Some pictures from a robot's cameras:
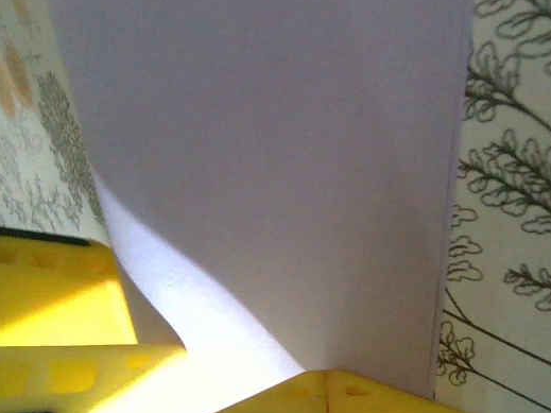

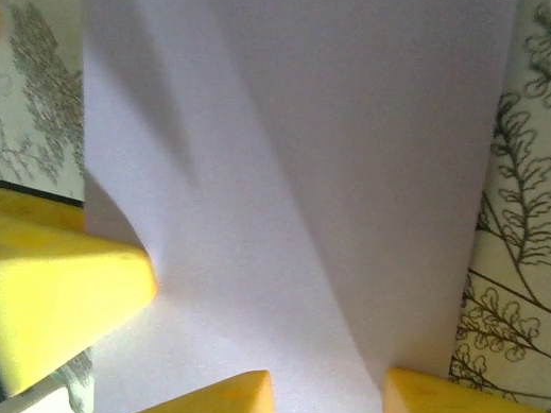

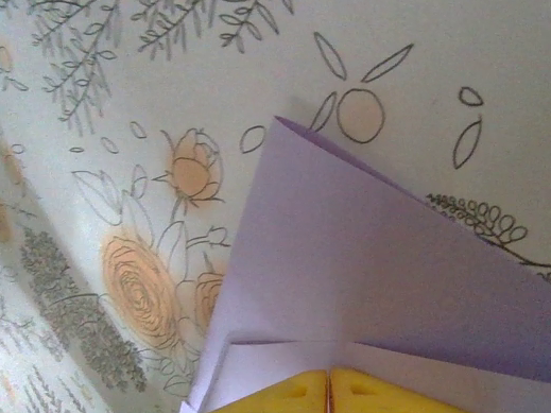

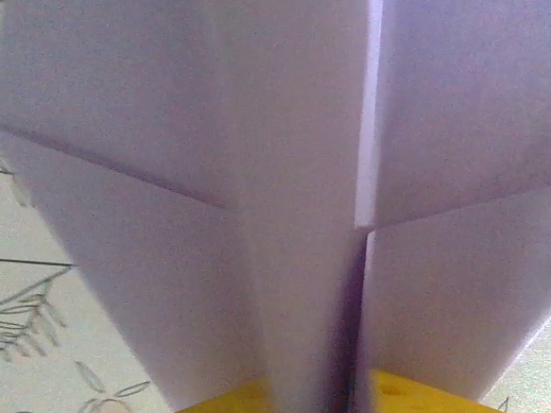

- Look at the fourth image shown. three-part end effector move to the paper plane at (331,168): 0.1 cm right, 4.7 cm up and 1.3 cm forward
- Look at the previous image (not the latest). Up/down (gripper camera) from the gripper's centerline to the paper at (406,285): up
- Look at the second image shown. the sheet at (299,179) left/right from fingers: 0.6 cm left
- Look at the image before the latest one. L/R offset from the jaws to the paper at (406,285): 1.4 cm right
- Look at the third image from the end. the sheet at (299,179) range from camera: 8.2 cm
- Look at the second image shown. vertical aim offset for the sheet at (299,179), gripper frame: 4.6 cm up
